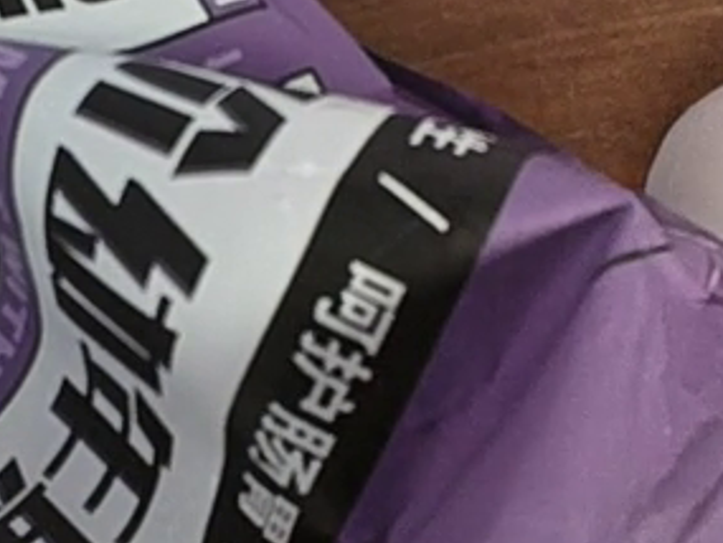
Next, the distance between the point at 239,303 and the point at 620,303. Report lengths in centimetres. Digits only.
3.9
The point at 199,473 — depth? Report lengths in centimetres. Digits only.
9.4
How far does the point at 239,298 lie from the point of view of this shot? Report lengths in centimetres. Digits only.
8.8
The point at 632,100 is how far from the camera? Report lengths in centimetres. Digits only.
30.3
